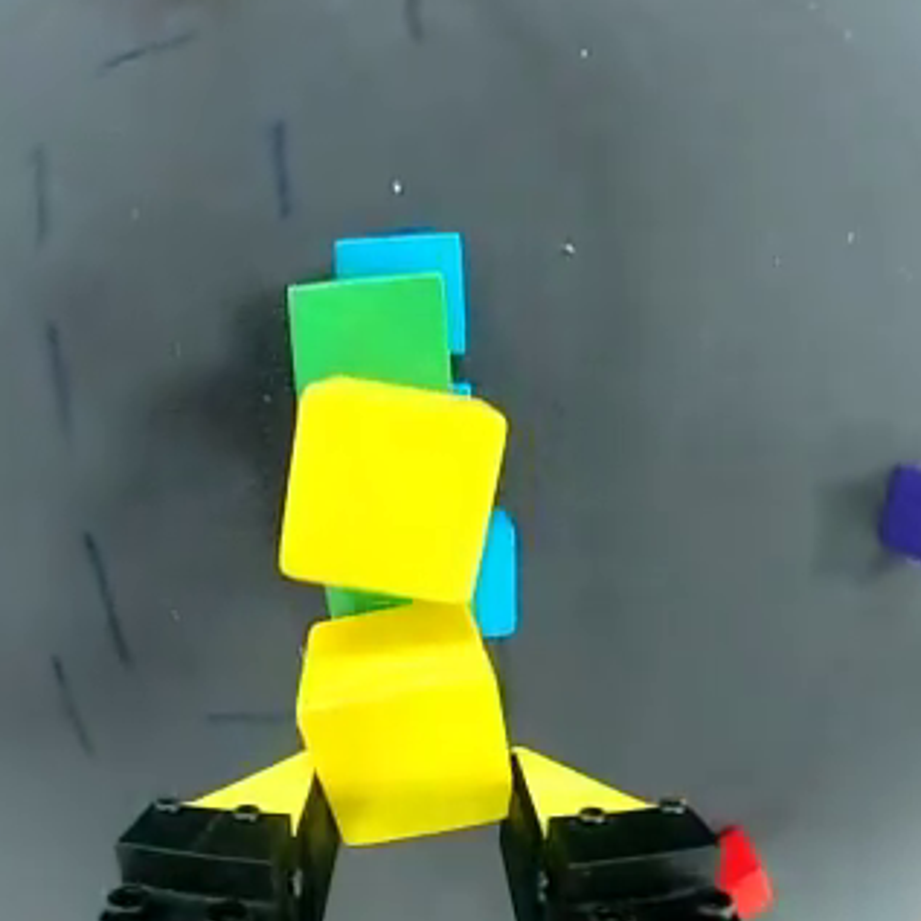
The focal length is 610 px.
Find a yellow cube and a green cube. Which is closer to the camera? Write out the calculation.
Yellow cube: at (399, 692), depth ≈ 8.7 cm
Green cube: at (373, 329), depth ≈ 11.0 cm
Depths: 8.7 < 11.0
Closer: yellow cube
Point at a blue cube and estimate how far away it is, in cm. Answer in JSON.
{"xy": [425, 251], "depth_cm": 13.5}
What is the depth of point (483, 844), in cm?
21.5
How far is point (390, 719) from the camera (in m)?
0.088
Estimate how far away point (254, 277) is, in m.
0.164
